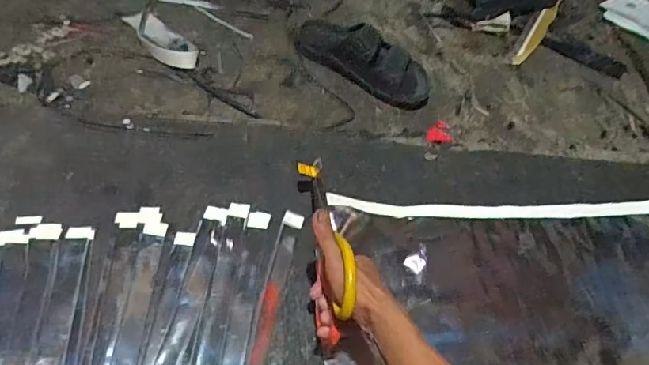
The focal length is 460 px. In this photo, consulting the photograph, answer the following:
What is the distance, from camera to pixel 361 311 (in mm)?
444

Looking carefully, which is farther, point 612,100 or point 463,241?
point 612,100

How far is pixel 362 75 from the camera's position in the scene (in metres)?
0.839

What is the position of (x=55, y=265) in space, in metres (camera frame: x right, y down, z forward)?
(-0.326, 0.100, 0.562)

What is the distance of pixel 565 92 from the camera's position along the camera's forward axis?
0.842 m

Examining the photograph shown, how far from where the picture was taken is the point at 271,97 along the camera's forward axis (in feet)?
2.601

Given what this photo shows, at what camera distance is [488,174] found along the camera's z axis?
0.697 m

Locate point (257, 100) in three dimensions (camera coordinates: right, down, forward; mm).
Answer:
(-113, -138, 784)

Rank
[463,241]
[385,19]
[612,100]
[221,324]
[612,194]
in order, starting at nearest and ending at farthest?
[221,324] → [463,241] → [612,194] → [612,100] → [385,19]

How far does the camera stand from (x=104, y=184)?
25.10 inches

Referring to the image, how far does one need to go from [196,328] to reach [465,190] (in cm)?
41.1

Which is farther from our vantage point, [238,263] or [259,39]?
[259,39]

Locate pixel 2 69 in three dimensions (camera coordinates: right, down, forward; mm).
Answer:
(-532, -188, 767)

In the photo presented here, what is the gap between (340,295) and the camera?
46.1 cm

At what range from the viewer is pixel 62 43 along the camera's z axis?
81.4 cm

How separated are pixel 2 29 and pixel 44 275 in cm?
53.4

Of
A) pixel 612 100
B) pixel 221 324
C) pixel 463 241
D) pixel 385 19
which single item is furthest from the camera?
pixel 385 19

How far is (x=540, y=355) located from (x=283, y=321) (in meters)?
0.314

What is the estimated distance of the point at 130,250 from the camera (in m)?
0.586

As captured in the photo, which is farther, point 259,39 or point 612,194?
point 259,39

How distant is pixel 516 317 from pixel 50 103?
2.448 ft

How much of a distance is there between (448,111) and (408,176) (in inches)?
7.94

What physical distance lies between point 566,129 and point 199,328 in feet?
2.226
